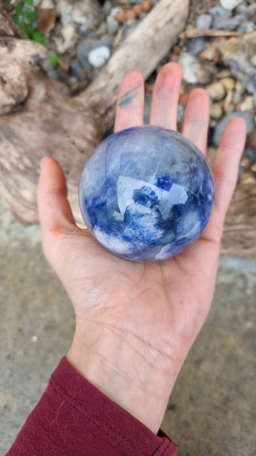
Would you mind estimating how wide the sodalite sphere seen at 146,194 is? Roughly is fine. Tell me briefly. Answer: Looks like 74 millimeters.
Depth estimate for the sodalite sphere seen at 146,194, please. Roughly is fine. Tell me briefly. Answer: I'd say 245 millimeters.
